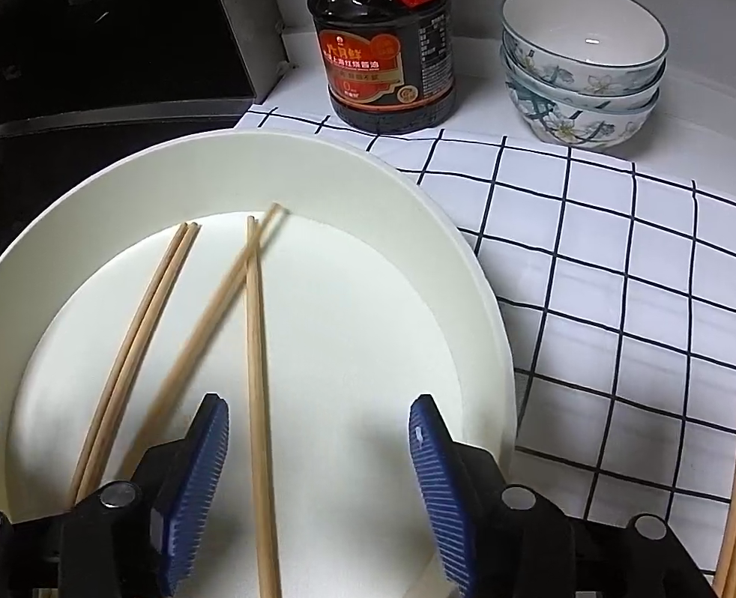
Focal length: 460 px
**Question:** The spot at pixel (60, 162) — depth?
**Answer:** 16 inches

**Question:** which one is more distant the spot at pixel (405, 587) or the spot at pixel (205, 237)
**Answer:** The spot at pixel (205, 237)

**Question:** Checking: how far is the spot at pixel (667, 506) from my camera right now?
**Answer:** 7 inches

